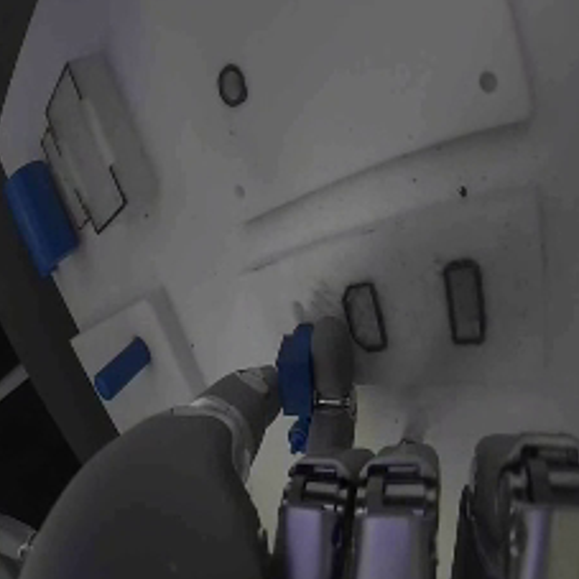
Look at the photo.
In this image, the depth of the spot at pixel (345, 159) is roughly 11.4cm.
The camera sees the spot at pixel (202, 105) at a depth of 13.4cm.
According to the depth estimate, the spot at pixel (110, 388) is 18.3cm from the camera.
